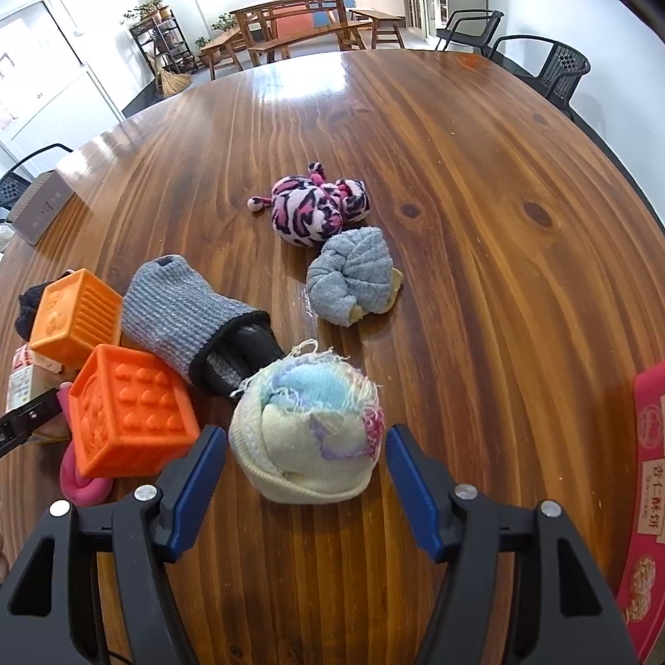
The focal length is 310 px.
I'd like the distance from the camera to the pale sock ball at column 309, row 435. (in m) about 0.106 m
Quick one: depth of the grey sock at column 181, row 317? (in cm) about 14.2 cm
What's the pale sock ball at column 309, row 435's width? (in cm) about 6.2 cm
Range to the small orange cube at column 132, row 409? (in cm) about 12.6 cm
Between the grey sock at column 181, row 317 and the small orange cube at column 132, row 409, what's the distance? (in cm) about 5.0 cm
